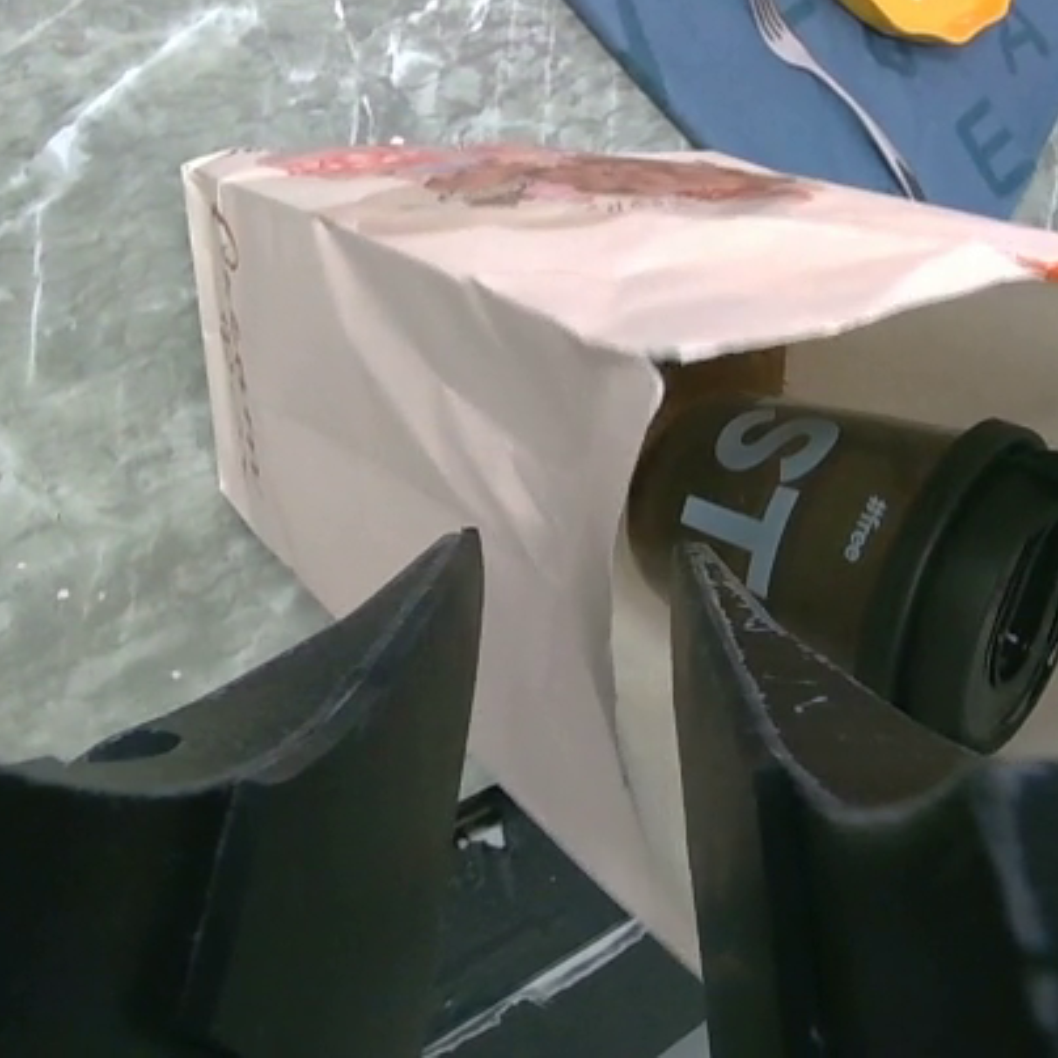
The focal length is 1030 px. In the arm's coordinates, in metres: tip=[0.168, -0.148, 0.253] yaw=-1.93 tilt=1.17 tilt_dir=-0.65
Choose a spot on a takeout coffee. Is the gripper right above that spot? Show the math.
Takeout coffee: at (899, 546)
Where the gripper would land: (206, 602)
Gap right in the picture ≈ 0.096 m
Gap up in the picture ≈ 0.009 m
Picture right, in the arm's axes = (cos(yaw), sin(yaw)) = (cos(-1.93), sin(-1.93)) = (-0.352, -0.936)
Picture up, in the arm's axes = (-sin(yaw), cos(yaw)) = (0.936, -0.352)
Move = gap right × picture right + gap up × picture up = 0.096 × (-0.352, -0.936) + 0.009 × (0.936, -0.352) = (-0.025, -0.093) m
Goal = tip + move = (0.168, -0.148) + (-0.025, -0.093) = (0.143, -0.241) m
Length of the move = √((-0.025)² + (-0.093)²) = 0.096 m
Lined up (within 0.02 m)? 0.096 ≥ 0.02, so no
